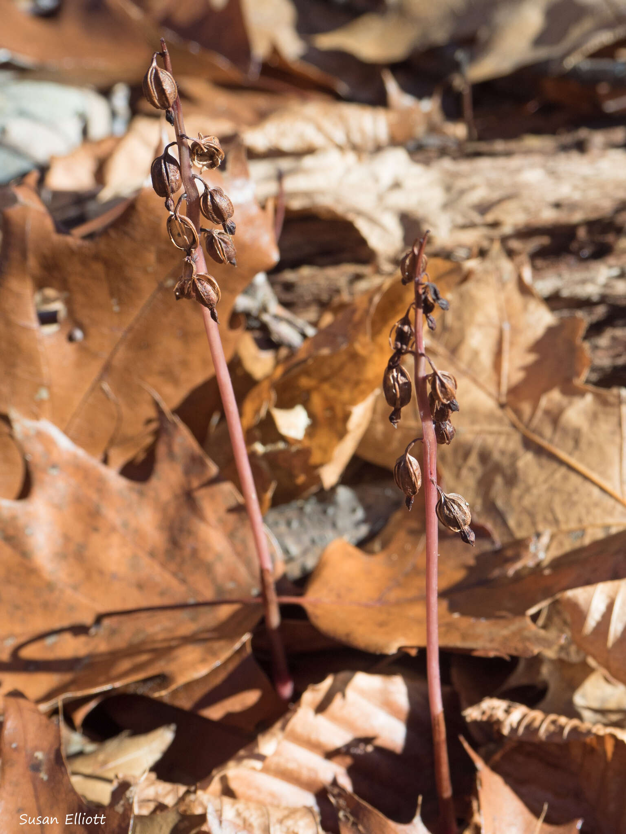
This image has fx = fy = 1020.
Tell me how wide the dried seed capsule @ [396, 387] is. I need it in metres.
0.004 meters
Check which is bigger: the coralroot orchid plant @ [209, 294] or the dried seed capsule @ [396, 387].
the coralroot orchid plant
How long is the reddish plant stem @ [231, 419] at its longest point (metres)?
0.114 meters
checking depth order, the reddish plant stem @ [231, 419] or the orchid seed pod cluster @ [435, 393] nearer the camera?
the orchid seed pod cluster
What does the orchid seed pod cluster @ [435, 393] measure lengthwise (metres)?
0.039 meters
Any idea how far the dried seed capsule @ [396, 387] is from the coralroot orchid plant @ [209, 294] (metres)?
0.030 meters
